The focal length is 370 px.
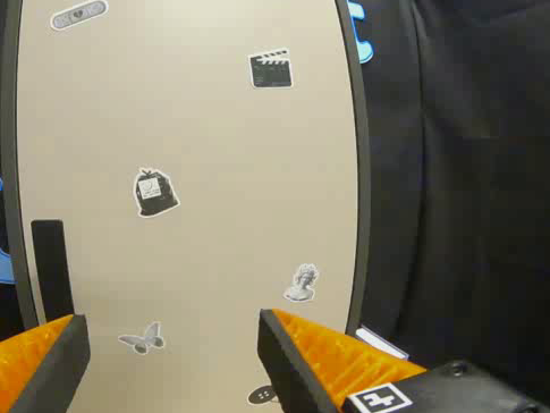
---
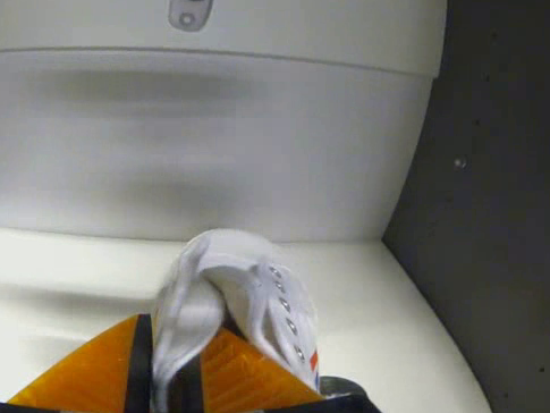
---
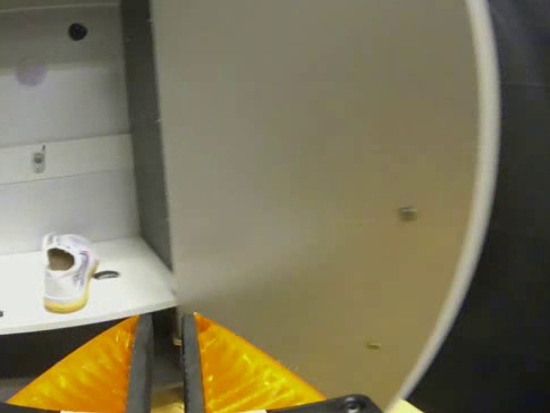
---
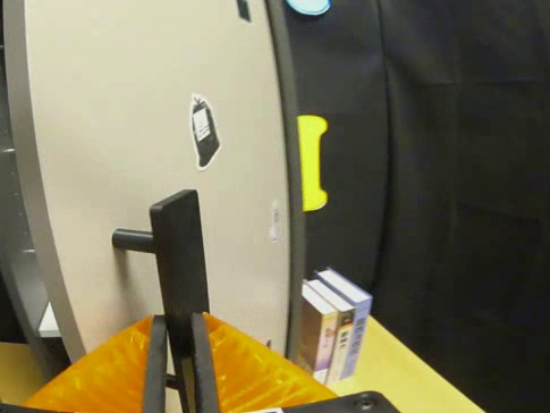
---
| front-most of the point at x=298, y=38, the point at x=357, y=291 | the point at x=357, y=291 |
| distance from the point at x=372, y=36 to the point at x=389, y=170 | 20.5 in |
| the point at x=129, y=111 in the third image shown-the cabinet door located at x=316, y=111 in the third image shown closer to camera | the cabinet door located at x=316, y=111 in the third image shown |
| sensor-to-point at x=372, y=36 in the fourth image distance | 43.8 in |
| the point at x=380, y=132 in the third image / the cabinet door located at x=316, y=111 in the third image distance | 2.0 in |
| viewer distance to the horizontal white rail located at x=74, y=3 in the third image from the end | 6.5 in |
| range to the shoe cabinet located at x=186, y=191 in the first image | 14.0 in |
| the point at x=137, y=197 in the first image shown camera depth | 13.3 in |
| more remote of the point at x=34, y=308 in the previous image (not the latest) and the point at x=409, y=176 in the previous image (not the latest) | the point at x=34, y=308 in the previous image (not the latest) |
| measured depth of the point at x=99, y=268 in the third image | 22.5 in |
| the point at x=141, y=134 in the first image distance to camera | 13.1 in |
